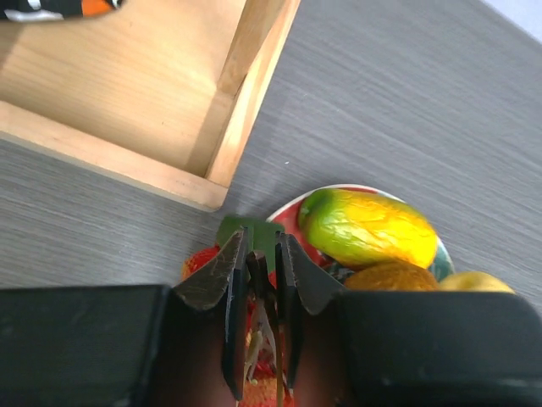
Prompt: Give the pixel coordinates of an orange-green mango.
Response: <369, 228>

